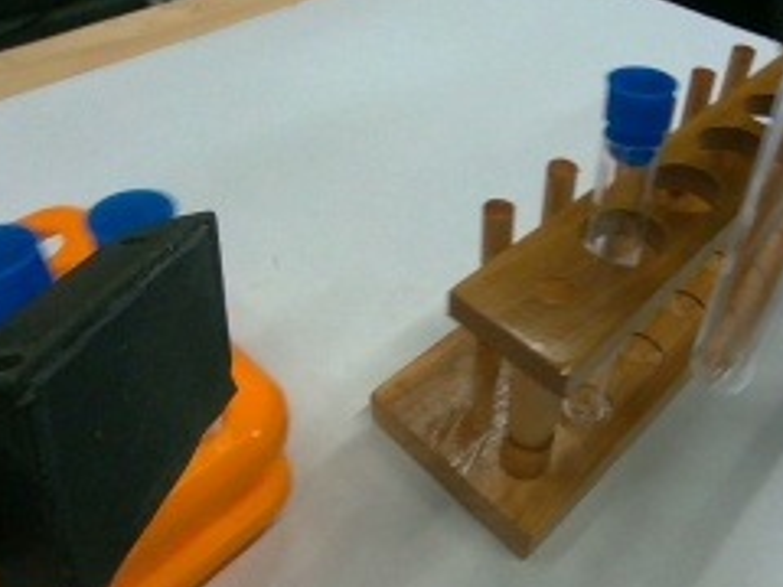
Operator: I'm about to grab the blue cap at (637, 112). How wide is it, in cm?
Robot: 1.5 cm
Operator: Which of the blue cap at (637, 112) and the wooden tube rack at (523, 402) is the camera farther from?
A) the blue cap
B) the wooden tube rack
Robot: B
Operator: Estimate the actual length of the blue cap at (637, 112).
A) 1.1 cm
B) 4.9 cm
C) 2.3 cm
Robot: C
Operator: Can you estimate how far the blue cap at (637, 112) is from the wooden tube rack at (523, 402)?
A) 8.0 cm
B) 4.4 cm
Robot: A
